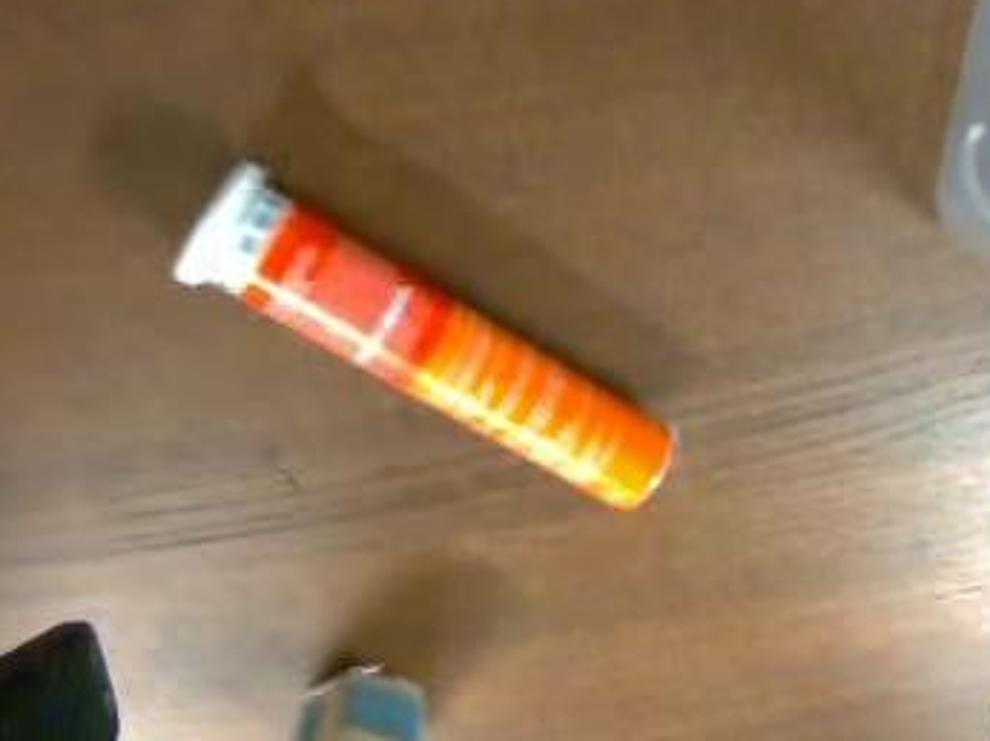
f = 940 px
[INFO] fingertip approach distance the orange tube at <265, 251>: 144 mm
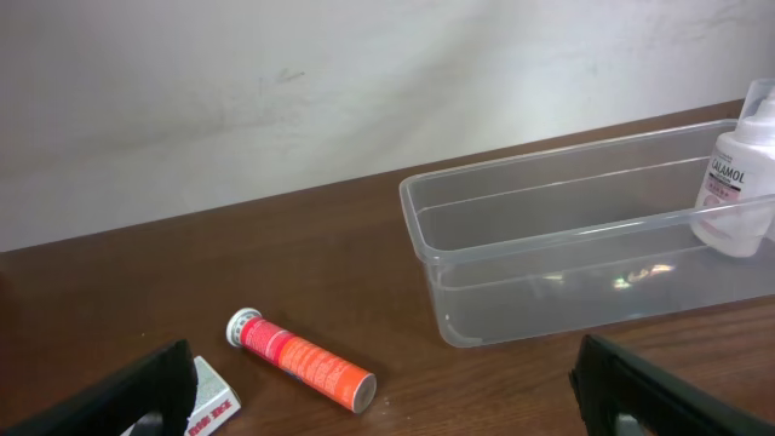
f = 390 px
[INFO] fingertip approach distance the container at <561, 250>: 149 mm
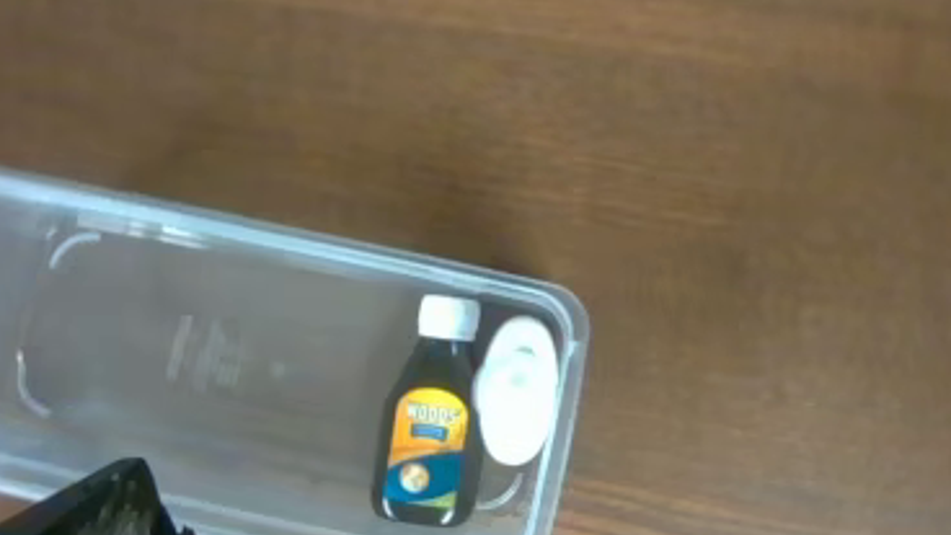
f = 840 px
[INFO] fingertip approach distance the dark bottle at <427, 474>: 248 mm
